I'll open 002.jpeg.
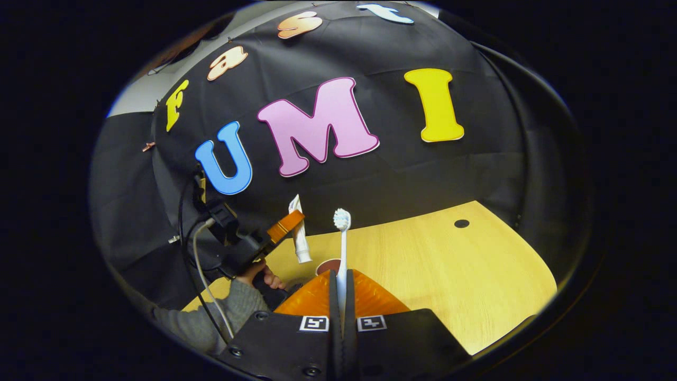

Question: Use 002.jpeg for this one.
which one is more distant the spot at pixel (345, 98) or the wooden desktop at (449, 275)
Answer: It's the spot at pixel (345, 98).

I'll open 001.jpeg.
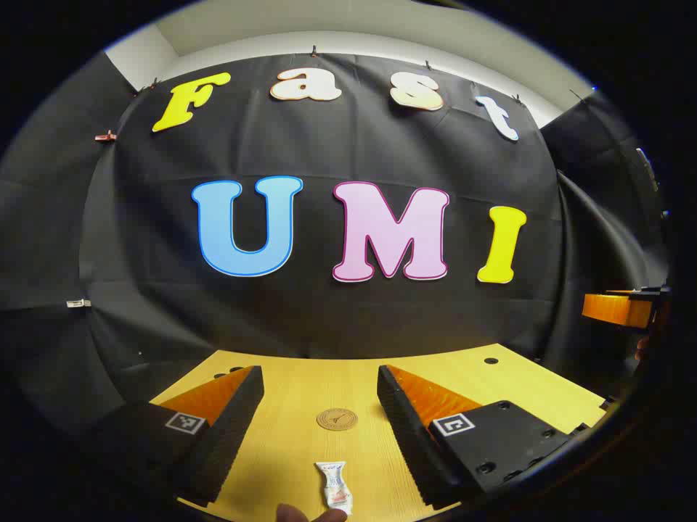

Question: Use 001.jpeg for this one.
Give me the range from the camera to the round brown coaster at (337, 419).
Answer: I'd say 39.8 cm.

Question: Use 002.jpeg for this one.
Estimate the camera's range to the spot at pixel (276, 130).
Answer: Depth: 55.2 cm.

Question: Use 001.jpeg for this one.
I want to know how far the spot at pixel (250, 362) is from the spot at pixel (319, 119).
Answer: It's about 93.0 cm.

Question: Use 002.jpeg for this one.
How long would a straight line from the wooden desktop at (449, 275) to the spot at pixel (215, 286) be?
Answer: Just about 84.7 cm.

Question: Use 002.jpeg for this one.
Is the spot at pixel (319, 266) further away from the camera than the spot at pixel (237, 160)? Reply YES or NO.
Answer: NO

